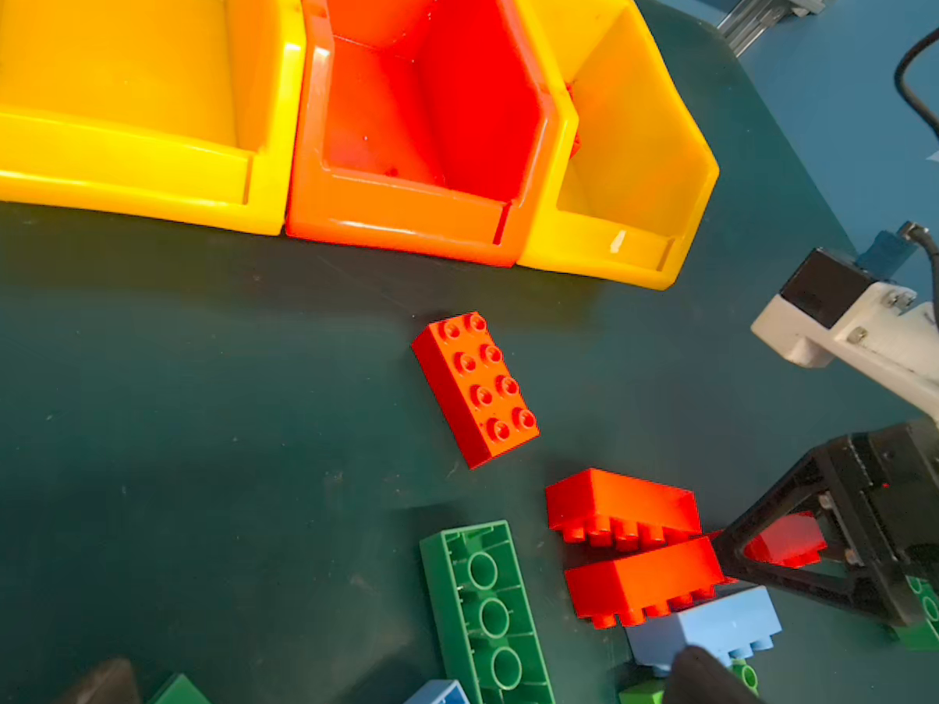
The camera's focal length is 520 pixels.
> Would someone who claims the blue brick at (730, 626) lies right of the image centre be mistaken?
No
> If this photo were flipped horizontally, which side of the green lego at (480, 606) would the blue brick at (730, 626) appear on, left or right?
Left
